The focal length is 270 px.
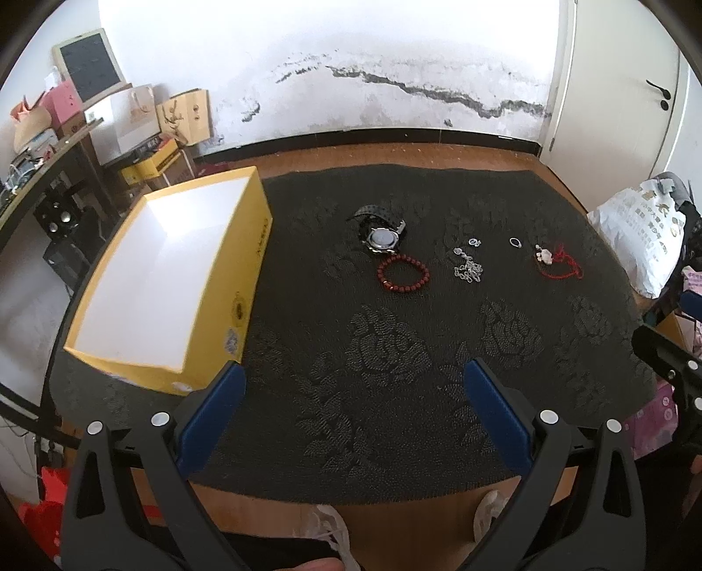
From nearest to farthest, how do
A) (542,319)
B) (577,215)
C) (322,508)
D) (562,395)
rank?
(562,395) → (542,319) → (577,215) → (322,508)

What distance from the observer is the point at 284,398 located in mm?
263

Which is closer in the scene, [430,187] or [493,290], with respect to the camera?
[493,290]

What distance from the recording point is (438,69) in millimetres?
1124

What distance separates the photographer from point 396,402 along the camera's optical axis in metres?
0.255

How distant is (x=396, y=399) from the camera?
0.257 metres

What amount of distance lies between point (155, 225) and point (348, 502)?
0.527 meters

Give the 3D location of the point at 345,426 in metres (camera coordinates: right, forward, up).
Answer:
(-0.006, 0.243, -0.142)

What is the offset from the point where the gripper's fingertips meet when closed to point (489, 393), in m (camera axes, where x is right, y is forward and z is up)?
(0.050, -0.048, -0.005)

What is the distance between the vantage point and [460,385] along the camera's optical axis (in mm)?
258

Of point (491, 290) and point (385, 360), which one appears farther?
point (491, 290)

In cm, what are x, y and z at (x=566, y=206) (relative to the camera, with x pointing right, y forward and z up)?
(48.0, 44.3, 17.5)

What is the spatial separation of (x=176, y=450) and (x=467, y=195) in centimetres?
53.0

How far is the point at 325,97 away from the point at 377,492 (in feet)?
5.519

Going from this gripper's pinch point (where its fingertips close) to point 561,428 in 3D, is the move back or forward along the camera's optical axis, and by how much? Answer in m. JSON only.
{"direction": "back", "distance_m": 0.075}

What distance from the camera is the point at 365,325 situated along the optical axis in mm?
312

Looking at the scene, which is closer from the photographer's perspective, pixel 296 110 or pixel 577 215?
pixel 577 215

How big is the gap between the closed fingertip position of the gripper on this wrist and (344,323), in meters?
0.184

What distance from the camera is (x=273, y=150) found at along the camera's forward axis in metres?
1.531

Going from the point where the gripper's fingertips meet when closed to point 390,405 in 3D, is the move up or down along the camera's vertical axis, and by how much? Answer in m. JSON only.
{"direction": "down", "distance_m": 0.088}

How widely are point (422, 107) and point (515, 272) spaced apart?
4.769ft

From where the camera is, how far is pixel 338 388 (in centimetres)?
26.8

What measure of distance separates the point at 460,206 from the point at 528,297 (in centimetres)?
20.5

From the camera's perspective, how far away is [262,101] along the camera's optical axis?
1258 millimetres

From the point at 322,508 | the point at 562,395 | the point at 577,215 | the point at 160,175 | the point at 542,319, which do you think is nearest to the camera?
the point at 562,395

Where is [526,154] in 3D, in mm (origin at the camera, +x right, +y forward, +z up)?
(1264, 1486, 939)

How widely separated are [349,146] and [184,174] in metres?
1.025
